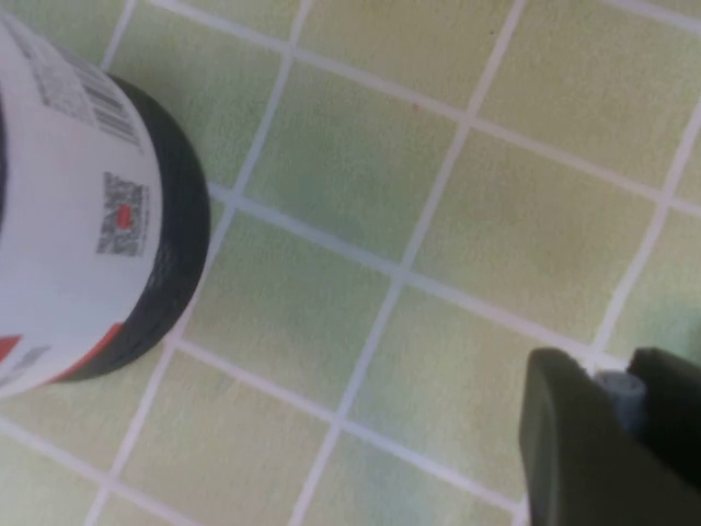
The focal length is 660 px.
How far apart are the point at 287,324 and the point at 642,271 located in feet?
0.284

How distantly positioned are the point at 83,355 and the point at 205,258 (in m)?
0.044

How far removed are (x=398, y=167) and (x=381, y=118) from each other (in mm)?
13

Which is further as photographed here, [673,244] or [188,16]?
[188,16]

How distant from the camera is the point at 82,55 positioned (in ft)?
0.601

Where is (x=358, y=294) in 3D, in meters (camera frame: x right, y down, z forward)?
(0.004, 0.006, 0.167)

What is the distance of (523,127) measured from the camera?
0.530 ft

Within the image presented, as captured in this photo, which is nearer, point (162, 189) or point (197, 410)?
point (162, 189)

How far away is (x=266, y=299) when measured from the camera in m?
0.171

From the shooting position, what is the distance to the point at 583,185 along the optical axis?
0.159m

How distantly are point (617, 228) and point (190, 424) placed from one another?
117 mm

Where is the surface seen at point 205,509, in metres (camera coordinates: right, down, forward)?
(-0.035, 0.062, 0.172)

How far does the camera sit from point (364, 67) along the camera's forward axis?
0.553ft

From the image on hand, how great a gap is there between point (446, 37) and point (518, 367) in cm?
8.3

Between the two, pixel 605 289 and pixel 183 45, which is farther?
pixel 183 45

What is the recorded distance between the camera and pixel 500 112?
0.162m

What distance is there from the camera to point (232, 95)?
0.175 m

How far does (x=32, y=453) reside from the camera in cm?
18.1

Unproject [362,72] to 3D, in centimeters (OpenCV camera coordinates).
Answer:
(0.5, -5.0, 16.9)

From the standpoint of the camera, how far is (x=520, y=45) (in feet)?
0.532

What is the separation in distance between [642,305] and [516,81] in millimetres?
61
